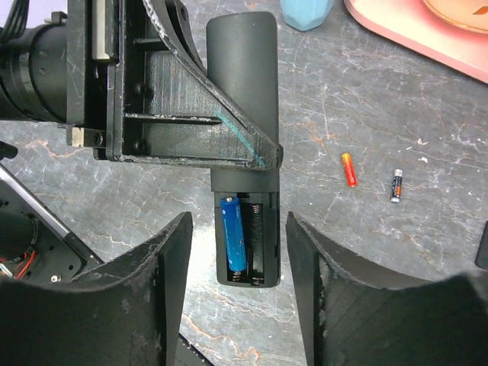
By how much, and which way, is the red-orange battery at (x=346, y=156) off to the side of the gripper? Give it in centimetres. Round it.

14 cm to the right

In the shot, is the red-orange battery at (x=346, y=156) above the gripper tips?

Yes

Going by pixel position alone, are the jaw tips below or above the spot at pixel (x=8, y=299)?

Above

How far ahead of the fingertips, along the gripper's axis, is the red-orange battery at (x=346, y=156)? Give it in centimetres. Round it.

Approx. 18 cm

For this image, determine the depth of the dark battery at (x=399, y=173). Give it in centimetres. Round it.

Approx. 37 cm

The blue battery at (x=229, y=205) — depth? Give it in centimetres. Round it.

Approx. 16 cm

